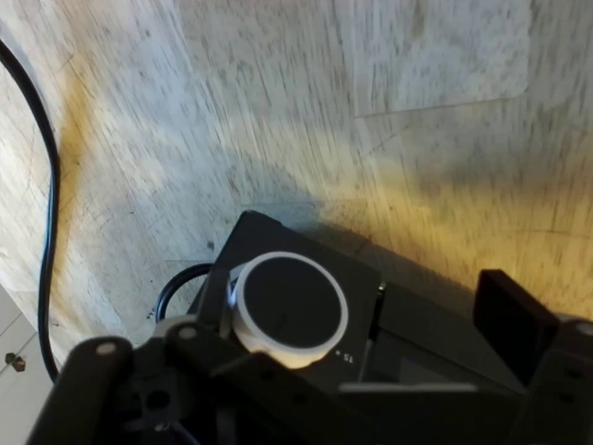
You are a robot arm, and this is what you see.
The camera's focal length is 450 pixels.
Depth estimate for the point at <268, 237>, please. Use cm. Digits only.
20.3
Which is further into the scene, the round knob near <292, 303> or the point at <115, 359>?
round knob near <292, 303>
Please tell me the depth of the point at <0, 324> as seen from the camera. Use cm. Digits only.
133.0
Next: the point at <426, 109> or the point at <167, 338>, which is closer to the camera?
point at <167, 338>
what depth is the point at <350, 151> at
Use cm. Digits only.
21.0
